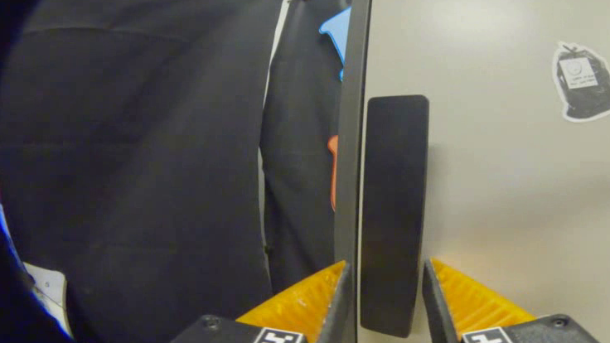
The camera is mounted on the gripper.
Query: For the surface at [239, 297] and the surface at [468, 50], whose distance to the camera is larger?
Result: The surface at [239, 297].
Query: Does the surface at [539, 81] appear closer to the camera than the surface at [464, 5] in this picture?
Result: Yes.
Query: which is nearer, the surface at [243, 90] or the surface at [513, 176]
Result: The surface at [513, 176].
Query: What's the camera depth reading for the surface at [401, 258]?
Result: 129 mm.
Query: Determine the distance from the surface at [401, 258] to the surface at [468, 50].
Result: 147 mm.
